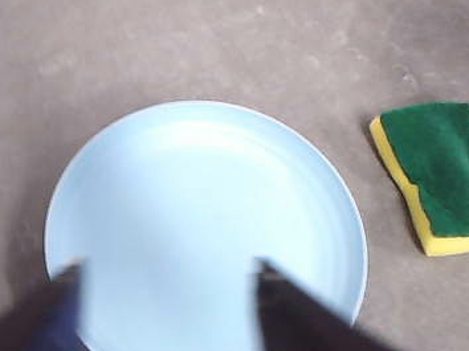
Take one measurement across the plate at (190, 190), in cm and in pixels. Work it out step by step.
Actual size ≈ 20.0 cm
Opposite edges: (86, 343), (316, 150)
Size in pixels = sqrt((316 - 86)^2 + (343 - 150)^2) = 300 px
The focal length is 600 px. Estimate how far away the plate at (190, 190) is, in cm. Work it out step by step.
Depth = focal length * actual size / size in pixels = 600 * 20.0 / 300 = 40.0 cm
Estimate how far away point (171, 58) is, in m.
0.49
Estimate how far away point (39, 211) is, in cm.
41.1
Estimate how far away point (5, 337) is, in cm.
9.4
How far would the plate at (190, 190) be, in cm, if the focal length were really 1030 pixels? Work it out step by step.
Depth = focal length * actual size / size in pixels = 1030 * 20.0 / 300 = 68.7 cm
